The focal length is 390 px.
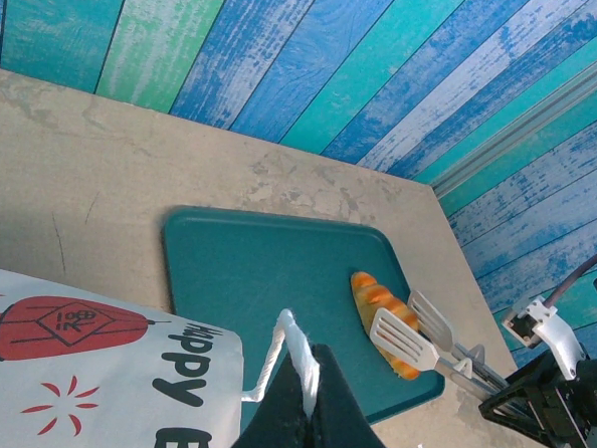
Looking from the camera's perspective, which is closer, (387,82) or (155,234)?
(155,234)

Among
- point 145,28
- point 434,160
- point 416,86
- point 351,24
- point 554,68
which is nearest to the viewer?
point 145,28

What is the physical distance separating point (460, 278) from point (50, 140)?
70.0 cm

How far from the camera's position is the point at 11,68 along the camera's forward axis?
1.441ft

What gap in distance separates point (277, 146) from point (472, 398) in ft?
1.631

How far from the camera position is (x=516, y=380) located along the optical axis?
0.418m

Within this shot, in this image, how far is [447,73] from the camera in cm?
63.6

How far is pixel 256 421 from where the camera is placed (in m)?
0.061

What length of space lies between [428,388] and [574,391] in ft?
0.721

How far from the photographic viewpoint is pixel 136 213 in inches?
16.49

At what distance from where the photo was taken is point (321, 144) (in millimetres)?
703

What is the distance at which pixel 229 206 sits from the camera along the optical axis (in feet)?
1.650

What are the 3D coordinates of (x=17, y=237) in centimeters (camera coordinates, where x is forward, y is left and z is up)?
(33.9, 24.2, -1.2)

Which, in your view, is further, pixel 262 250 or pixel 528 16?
pixel 528 16

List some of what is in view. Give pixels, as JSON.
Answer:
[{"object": "paper bag", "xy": [84, 392]}]

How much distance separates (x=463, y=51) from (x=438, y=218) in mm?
351

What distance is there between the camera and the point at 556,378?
0.346 metres

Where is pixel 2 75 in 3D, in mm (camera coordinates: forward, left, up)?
(411, 307, 154)
